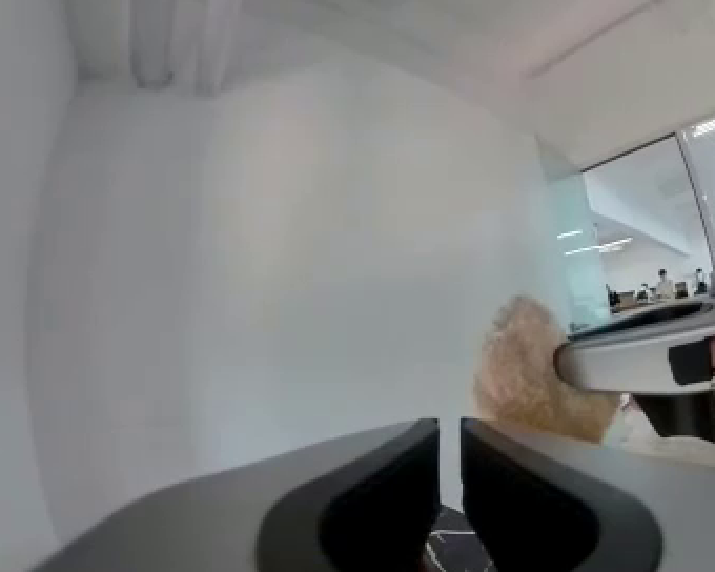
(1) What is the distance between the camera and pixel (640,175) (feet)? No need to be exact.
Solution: 7
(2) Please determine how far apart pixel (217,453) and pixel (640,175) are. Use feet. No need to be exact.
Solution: 11
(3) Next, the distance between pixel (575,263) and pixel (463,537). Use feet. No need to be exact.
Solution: 7
